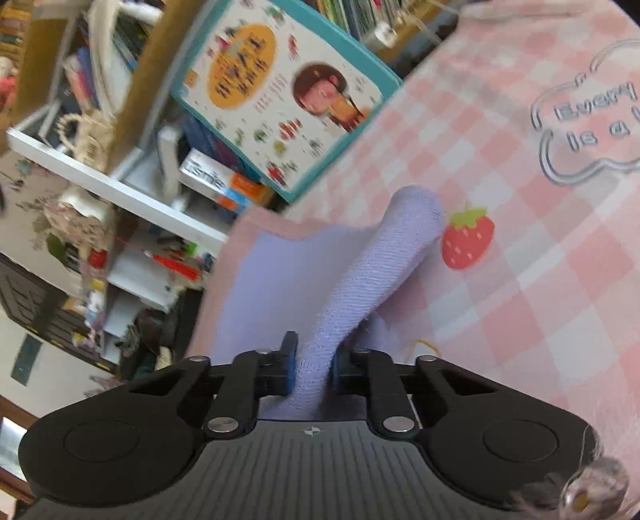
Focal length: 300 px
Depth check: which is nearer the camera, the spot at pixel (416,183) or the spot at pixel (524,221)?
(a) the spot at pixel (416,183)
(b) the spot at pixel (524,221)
b
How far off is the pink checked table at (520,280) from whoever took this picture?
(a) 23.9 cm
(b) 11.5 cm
b
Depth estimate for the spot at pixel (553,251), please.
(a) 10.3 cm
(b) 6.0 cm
a
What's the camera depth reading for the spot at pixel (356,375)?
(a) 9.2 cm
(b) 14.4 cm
a
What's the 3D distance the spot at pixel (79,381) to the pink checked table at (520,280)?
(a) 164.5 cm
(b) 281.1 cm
b
